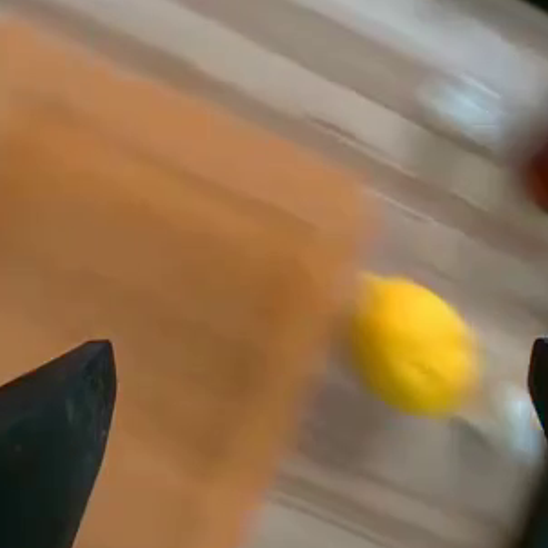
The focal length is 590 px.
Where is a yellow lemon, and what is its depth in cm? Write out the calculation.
Position in the image: (416, 354)
Edge pixels: (415, 283), (415, 412)
Size in pixels = 412 - 283 = 129 px
Physical size ≈ 6.0 cm
Distance from the camera = focal length × physical size / size in pixels = 590 × 6.0 / 129 = 27.4 cm
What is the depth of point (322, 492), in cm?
29.5
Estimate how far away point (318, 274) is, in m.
0.305
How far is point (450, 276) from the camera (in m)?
0.316
